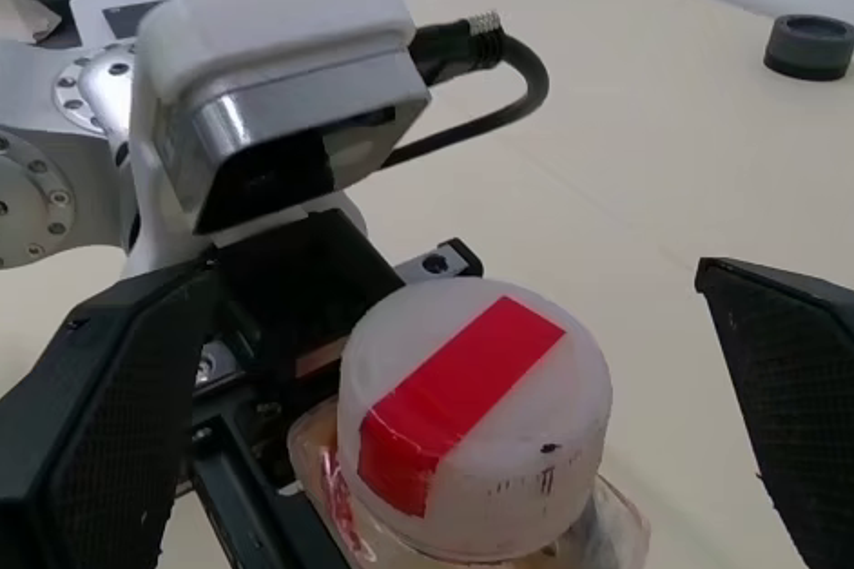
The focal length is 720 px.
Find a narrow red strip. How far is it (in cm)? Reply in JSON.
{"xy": [417, 423], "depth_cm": 8.8}
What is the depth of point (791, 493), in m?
0.081
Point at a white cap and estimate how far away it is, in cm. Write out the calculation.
Location: (474, 390)
Opposite edges: (340, 410), (604, 430)
Size in pixels = √((604 - 340)² + (430 - 410)²) = 265 px
Physical size ≈ 3.5 cm
Depth = focal length · physical size / size in pixels = 720 · 3.5 / 265 = 9.5 cm
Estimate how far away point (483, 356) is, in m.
0.098
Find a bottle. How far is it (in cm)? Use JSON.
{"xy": [450, 466], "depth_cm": 8.6}
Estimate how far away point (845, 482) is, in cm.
7.1
